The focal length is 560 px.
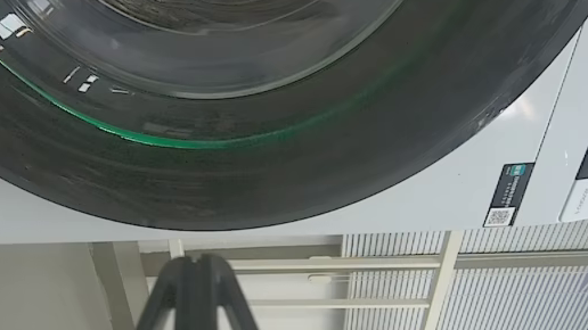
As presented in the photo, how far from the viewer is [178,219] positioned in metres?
0.424

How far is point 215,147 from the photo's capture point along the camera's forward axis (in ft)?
1.431

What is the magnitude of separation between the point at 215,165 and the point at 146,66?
0.318ft

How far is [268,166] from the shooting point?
0.426 meters

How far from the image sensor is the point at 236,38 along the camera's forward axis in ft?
1.435

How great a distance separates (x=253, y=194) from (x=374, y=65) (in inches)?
5.09

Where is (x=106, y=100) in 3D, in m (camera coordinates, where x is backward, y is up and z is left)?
(-0.422, 0.052, 0.147)

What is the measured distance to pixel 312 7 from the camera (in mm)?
431

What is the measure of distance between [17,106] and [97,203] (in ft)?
0.310

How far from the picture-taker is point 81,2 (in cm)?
41.2

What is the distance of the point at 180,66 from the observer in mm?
437

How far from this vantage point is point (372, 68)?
427mm

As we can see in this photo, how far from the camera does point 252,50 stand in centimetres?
43.9

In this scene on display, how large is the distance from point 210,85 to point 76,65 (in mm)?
106

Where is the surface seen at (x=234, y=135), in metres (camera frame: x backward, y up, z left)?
(-0.440, 0.023, 0.047)

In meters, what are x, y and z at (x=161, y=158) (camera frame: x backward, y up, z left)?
(-0.425, 0.005, 0.104)
